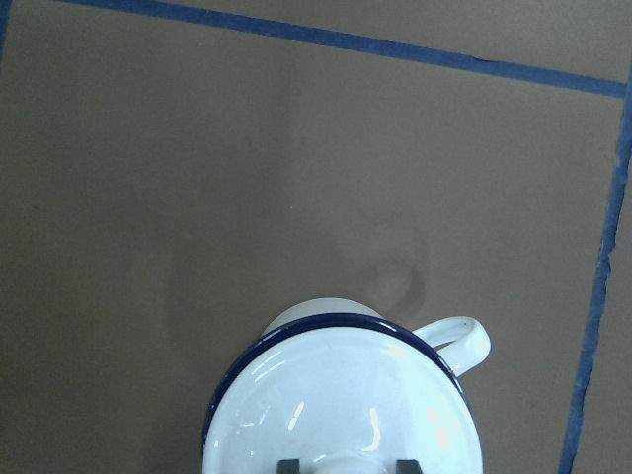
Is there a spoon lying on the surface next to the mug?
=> No, there is no spoon on the surface.
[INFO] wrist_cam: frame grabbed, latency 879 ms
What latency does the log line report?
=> 879 ms
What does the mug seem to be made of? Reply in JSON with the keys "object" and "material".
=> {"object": "mug", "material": "enamel-coated metal"}
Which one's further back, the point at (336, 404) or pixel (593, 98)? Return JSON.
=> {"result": "pixel (593, 98)"}
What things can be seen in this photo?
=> A white mug with a dark blue rim and a handle is on a brown surface with blue lines, with small parts of what looks like a gripper at the bottom edge.
